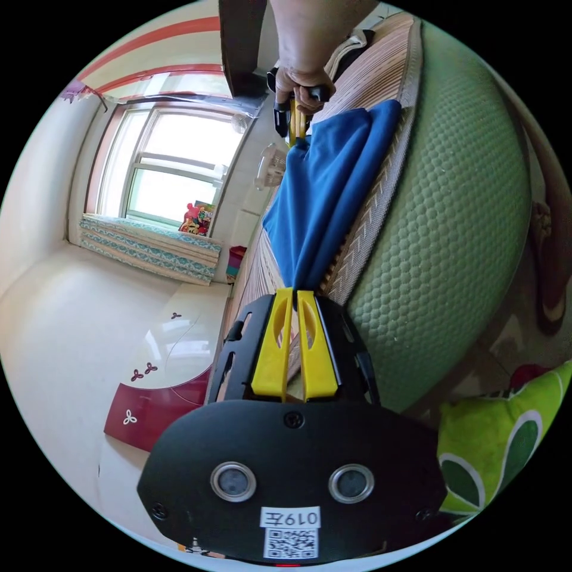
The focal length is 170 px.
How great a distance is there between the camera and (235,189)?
2812 millimetres

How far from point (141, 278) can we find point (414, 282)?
4236mm

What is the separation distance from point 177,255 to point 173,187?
1594 mm

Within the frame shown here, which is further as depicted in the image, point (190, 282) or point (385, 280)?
point (190, 282)

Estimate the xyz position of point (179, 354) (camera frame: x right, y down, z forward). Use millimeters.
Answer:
(-1257, 721, 1580)

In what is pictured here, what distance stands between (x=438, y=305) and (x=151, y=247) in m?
4.170

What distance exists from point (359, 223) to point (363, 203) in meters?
0.030

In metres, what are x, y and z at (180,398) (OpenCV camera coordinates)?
(-1.043, 1.021, 1.186)

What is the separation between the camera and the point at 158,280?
2.941 metres

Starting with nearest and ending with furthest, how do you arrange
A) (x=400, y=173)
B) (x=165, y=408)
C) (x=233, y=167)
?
(x=400, y=173) → (x=165, y=408) → (x=233, y=167)

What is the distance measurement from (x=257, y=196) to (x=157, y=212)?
2464 mm

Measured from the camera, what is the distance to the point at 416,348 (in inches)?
6.18

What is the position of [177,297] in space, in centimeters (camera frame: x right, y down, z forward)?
(-207.2, 11.2, 266.6)

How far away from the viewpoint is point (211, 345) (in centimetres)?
185.5

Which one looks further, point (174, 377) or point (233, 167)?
point (233, 167)

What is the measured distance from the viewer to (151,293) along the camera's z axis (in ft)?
8.211

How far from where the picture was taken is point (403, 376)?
0.557 ft

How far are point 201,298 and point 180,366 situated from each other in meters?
1.623

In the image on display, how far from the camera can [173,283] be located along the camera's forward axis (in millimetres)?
3026

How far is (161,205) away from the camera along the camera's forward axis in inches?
113.32

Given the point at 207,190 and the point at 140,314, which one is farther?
the point at 207,190

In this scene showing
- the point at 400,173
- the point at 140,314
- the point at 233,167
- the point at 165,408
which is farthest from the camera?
the point at 233,167

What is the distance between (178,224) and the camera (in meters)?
3.201
